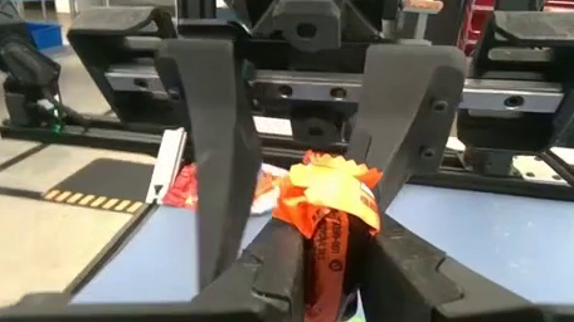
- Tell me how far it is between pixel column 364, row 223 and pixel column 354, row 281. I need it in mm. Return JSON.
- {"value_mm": 15}
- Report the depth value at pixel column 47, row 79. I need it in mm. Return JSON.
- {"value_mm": 532}
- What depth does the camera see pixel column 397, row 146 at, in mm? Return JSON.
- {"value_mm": 118}
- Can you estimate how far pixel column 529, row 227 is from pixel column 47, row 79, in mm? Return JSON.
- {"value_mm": 599}
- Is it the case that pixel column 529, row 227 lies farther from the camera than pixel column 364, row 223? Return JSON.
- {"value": true}
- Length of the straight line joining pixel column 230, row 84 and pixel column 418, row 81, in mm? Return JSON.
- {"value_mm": 57}
